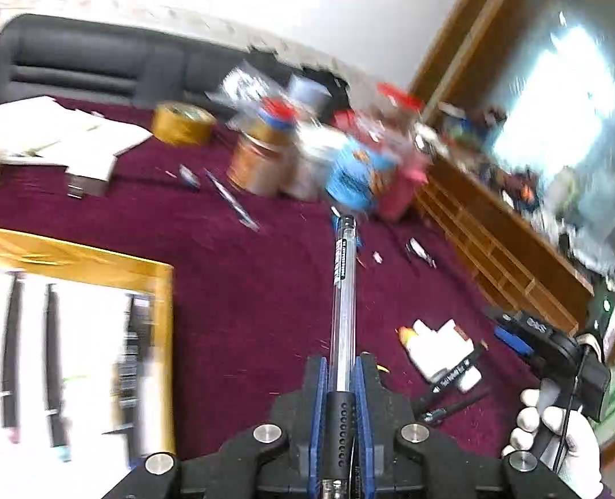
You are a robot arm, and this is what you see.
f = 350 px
The camera sees the yellow box at pixel x=42, y=254 at a depth of 22.4 centimeters.
The camera sees the surface at x=473, y=51 at a depth of 128.8 centimeters.
The camera sees the surface at x=226, y=353 at a depth of 27.2 centimeters.
The camera sees the maroon table at pixel x=254, y=299 at a depth of 33.8 centimeters.
The camera sees the surface at x=246, y=421 at a depth of 22.6 centimeters.
The camera sees the surface at x=302, y=101 at a depth of 59.6 centimeters.
In camera coordinates, the surface at x=558, y=84 has a depth of 107.4 centimeters.
Relative to the camera, the surface at x=183, y=156 sits at a depth of 53.0 centimeters.
